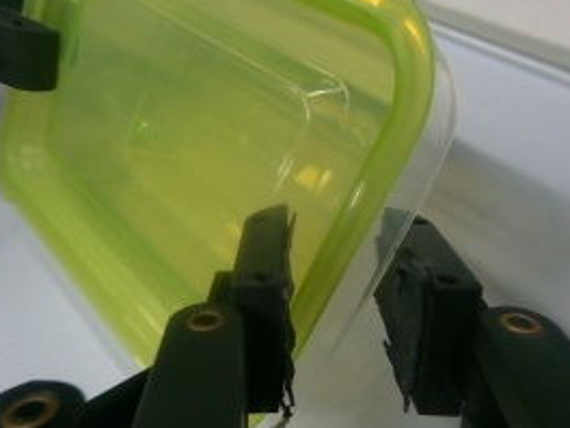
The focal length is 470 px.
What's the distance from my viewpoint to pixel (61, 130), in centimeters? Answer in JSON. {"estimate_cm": 18.4}
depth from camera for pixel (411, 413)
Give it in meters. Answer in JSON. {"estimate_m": 0.135}
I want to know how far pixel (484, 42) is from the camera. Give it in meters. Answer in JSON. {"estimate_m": 0.184}
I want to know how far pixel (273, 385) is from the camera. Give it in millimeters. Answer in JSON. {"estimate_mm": 75}
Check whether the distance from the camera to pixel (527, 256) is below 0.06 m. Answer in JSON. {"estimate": false}
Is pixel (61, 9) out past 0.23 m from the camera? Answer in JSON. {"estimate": false}
